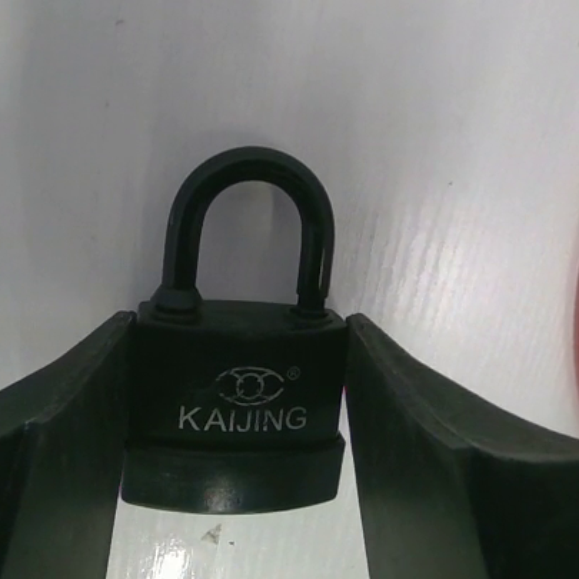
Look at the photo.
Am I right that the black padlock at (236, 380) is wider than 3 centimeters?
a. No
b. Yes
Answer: b
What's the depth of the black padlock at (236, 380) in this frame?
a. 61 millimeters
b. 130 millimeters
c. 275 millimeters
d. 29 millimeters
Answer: b
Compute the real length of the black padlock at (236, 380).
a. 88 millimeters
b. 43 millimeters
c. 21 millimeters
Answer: a
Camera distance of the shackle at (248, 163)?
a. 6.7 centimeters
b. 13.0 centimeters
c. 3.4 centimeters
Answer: b
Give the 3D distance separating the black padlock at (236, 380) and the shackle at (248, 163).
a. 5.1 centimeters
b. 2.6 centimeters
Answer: a
